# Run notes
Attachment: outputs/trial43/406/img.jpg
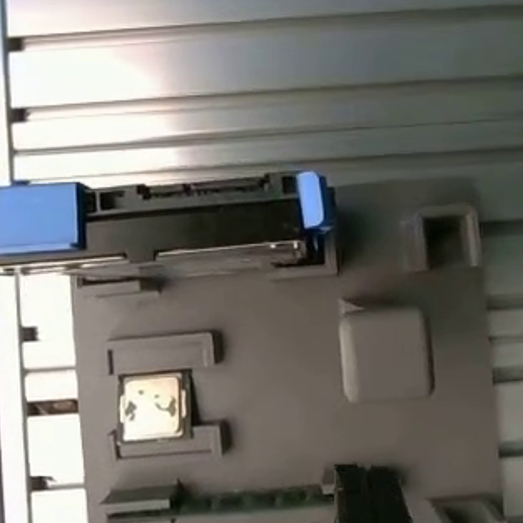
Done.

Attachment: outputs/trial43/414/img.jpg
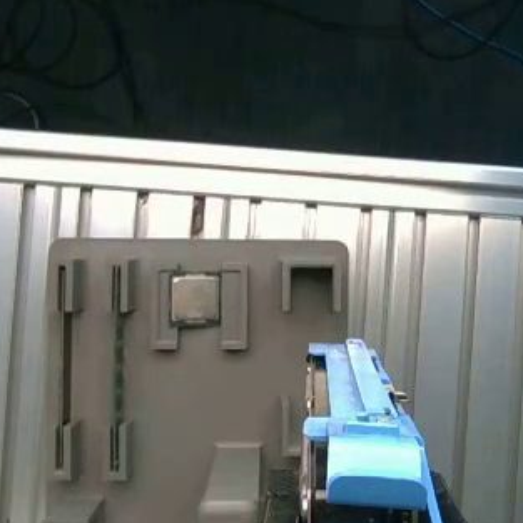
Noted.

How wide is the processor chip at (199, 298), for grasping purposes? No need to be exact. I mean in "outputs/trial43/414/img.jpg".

3 centimeters

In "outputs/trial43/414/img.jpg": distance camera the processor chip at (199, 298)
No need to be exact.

45 centimeters

